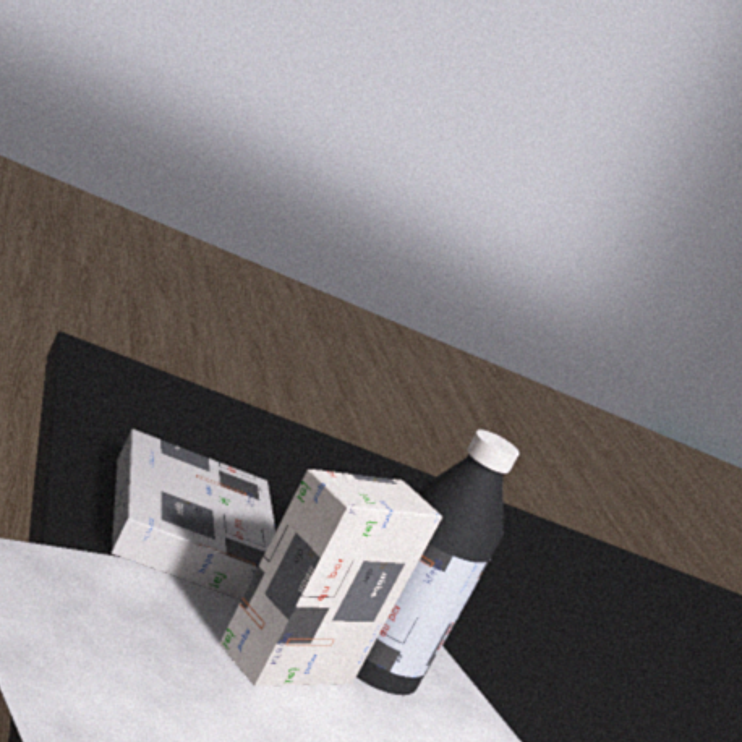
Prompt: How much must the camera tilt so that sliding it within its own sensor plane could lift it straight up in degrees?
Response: approx. 15°

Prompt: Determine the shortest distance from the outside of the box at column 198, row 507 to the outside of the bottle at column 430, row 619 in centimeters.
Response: approx. 5 centimeters

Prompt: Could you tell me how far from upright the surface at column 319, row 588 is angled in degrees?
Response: approx. 0°

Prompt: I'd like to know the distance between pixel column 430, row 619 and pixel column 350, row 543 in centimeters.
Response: approx. 10 centimeters

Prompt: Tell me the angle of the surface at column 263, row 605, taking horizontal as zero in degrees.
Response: approx. 90°

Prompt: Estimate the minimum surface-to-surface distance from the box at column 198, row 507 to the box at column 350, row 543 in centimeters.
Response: approx. 4 centimeters

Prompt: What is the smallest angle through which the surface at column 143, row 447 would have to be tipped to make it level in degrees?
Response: approx. 0°

